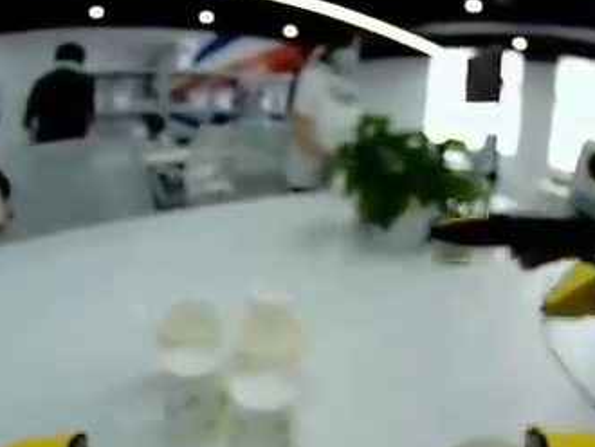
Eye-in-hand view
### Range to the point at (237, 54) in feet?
18 ft

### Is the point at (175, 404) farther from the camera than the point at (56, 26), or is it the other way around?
the point at (56, 26)

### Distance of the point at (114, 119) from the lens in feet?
15 ft

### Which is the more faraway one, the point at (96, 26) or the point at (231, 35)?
the point at (231, 35)

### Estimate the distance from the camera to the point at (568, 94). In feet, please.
13 ft

